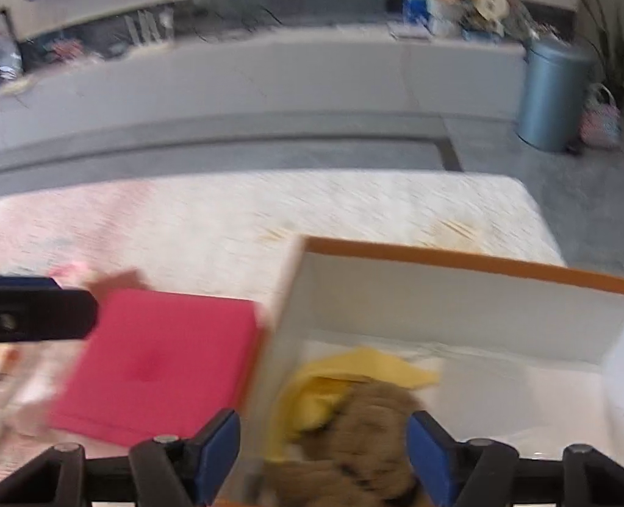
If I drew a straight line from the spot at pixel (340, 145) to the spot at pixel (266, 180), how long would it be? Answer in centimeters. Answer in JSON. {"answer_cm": 96.0}
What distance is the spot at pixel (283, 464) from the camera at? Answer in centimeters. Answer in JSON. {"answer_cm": 28.3}
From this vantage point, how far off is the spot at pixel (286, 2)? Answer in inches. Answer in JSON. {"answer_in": 65.8}
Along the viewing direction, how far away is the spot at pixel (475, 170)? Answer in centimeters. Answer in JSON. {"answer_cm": 138.9}
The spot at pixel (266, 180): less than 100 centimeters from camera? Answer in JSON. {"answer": true}
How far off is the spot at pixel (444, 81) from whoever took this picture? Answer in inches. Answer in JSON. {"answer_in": 62.6}
